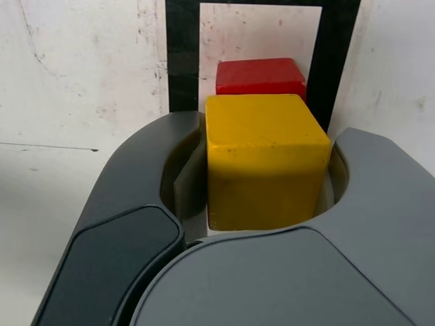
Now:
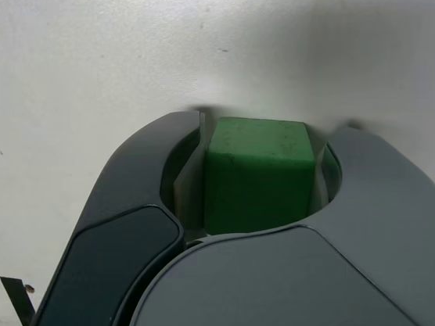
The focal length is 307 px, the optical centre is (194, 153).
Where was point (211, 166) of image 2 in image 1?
moved
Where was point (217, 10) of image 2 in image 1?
out of view
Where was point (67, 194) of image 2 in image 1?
out of view
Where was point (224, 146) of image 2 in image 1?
moved
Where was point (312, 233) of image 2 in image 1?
on the gripper
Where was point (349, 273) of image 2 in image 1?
on the gripper
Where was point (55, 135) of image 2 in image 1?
out of view
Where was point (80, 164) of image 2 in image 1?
out of view
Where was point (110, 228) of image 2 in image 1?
on the gripper
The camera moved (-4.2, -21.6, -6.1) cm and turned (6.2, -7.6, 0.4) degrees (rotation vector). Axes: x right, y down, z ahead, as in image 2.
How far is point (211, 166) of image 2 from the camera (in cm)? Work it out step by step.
Match in image 1: it moved, so can't triangulate
Depth ≈ 11.1 cm
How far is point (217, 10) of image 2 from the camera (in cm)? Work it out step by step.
Match in image 1: out of view, so can't triangulate
Depth ≈ 12.4 cm
